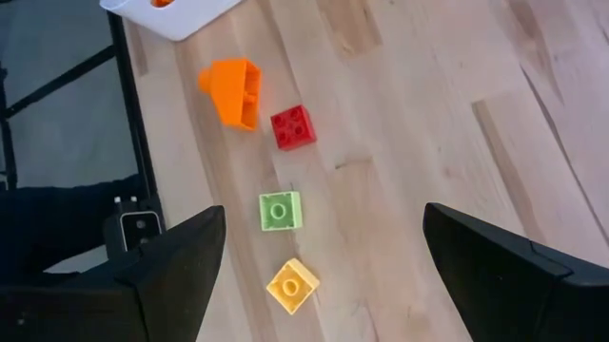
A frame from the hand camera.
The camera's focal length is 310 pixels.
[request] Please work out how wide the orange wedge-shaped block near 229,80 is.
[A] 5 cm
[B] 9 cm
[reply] A
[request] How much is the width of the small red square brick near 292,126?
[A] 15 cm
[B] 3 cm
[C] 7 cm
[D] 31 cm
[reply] B
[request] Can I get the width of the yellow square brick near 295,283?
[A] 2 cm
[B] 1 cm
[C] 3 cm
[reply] C
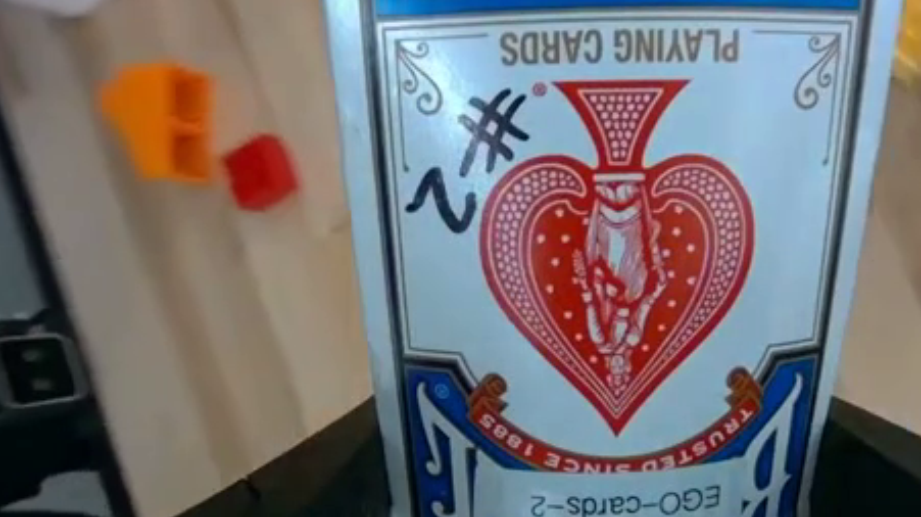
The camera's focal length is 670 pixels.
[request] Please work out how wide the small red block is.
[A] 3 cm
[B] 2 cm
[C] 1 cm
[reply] A
